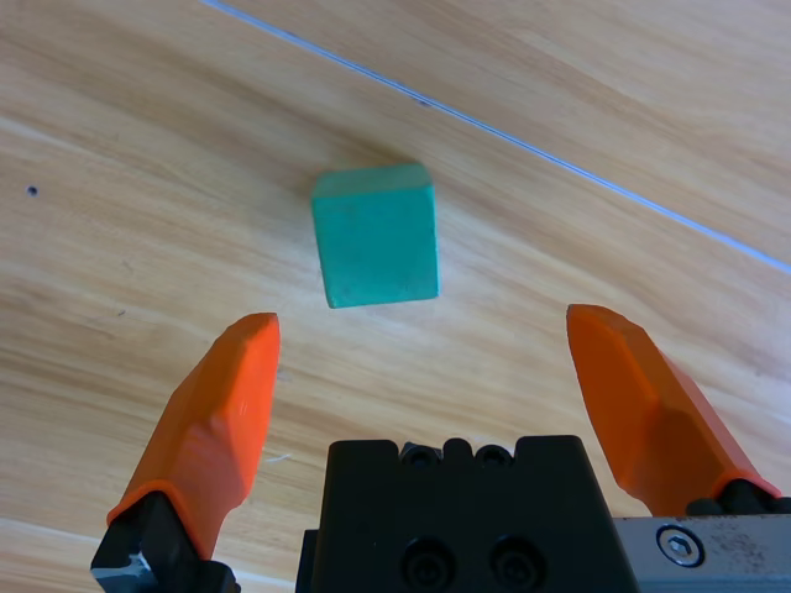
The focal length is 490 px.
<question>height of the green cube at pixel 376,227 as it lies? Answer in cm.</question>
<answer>4.1 cm</answer>
